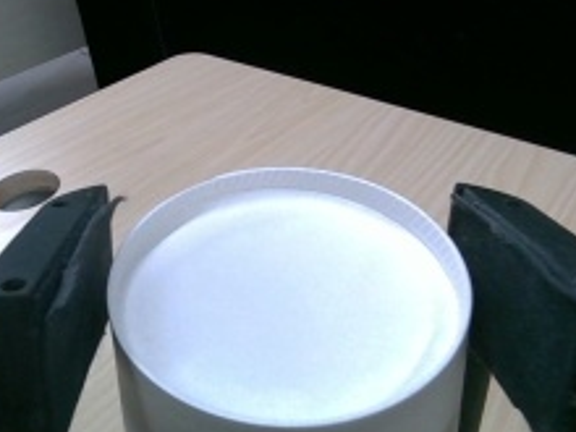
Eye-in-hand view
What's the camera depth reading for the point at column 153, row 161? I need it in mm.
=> Around 402 mm.
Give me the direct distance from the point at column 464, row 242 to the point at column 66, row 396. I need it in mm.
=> Around 67 mm.
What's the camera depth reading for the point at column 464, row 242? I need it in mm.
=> Around 99 mm.
